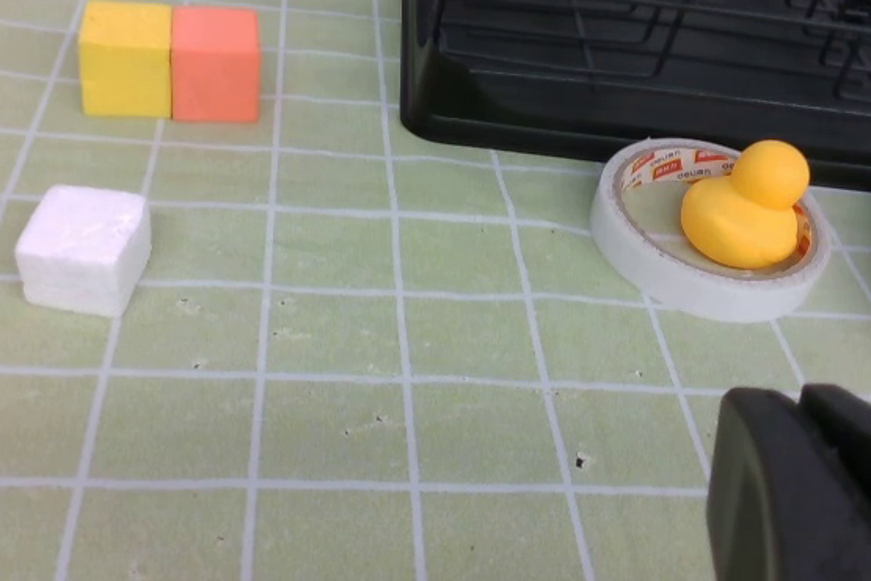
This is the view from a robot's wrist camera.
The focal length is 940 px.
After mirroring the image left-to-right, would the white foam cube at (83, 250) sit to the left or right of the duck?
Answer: right
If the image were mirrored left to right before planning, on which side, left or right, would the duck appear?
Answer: left
